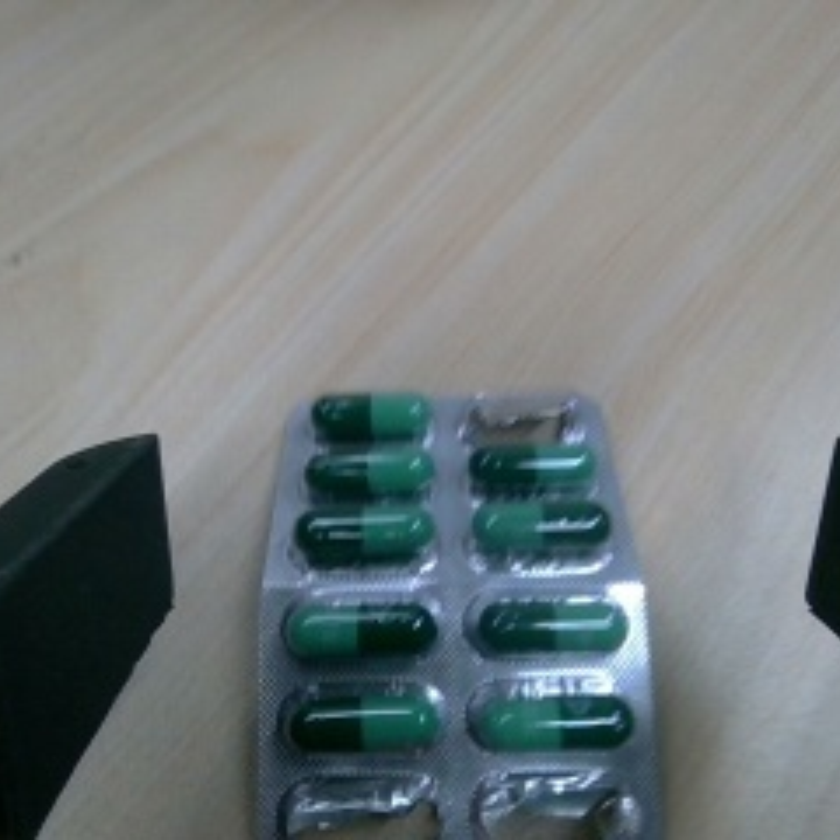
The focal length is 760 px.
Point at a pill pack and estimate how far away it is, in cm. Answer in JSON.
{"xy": [456, 698], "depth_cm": 11.3}
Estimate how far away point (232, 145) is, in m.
0.175
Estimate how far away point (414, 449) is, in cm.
13.4
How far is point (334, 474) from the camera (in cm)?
13.0
